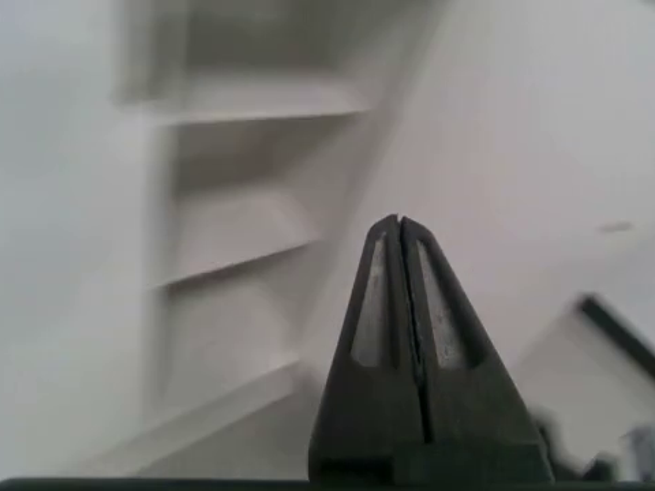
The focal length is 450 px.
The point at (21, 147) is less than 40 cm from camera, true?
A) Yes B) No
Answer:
A
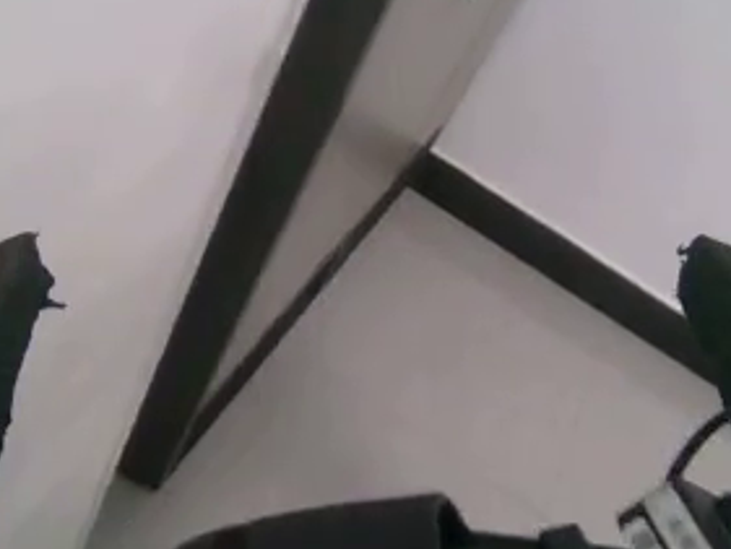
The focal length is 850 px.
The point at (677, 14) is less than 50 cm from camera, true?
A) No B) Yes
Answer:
A
